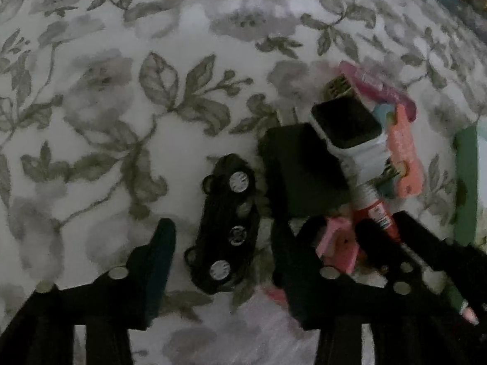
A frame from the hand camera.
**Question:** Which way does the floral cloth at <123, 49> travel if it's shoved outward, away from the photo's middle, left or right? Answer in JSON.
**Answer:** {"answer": "left"}

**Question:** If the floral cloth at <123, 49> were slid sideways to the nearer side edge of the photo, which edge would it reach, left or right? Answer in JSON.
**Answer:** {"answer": "left"}

